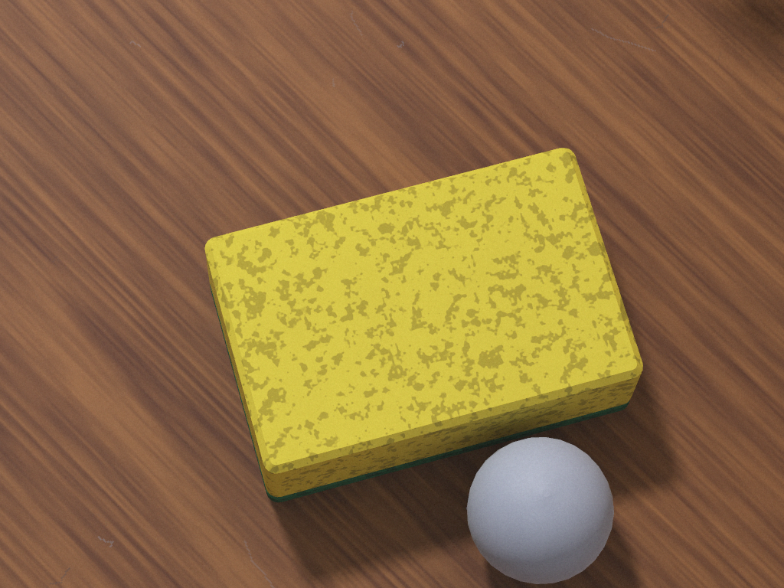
the sponge @ 422,324 range from camera - 74.4 centimeters
the ball @ 540,510 ↔ the sponge @ 422,324 distance - 6.5 centimeters
depth reading for the ball @ 540,510 - 72.4 centimeters
distance camera to point 442,35 - 81.4 centimeters
point 11,129 distance from viewpoint - 80.1 centimeters
